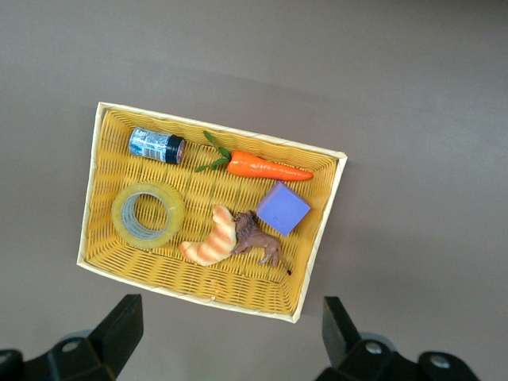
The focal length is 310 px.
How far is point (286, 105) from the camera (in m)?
0.52
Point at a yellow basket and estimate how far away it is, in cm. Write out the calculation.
Location: (239, 285)
Endpoints: (88, 188), (319, 238)
Size in the image = √((319 − 88)² + (238 − 188)²) = 236 px
Actual size ≈ 38.2 cm
Distance = focal length × actual size / size in the image = 310 × 38.2 / 236 = 50.2 cm
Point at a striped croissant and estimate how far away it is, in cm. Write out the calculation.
Location: (217, 246)
Endpoints: (194, 261), (232, 218)
Size in the image = √((232 − 194)² + (261 − 218)²) = 57 px
Actual size ≈ 10.3 cm
Distance = focal length × actual size / size in the image = 310 × 10.3 / 57 = 56.0 cm
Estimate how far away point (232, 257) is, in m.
0.56
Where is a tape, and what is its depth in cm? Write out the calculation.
Location: (136, 234)
Endpoints: (112, 216), (184, 216)
Size in the image = 184 − 112 = 72 px
Actual size ≈ 11.7 cm
Distance = focal length × actual size / size in the image = 310 × 11.7 / 72 = 50.4 cm
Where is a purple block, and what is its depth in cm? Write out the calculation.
Location: (282, 208)
Endpoints: (265, 195), (298, 223)
Size in the image = √((298 − 265)² + (223 − 195)²) = 43 px
Actual size ≈ 7.0 cm
Distance = focal length × actual size / size in the image = 310 × 7.0 / 43 = 50.5 cm
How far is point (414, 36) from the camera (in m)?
0.50
